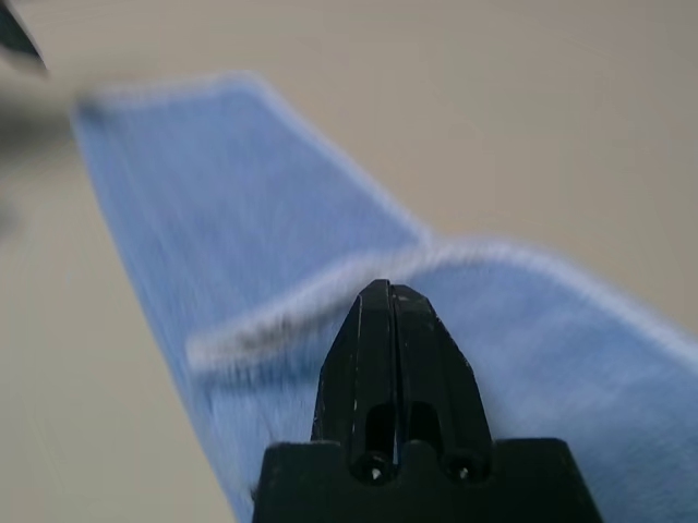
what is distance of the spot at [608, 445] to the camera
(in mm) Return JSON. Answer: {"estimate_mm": 129}
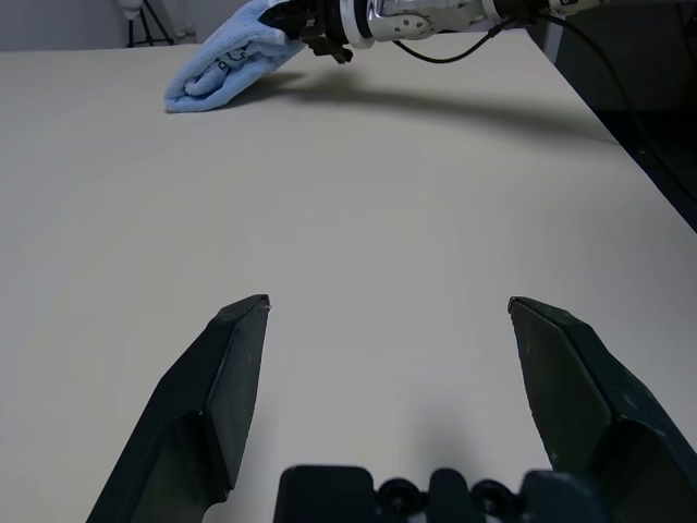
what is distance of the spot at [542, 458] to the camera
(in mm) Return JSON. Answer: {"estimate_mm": 179}
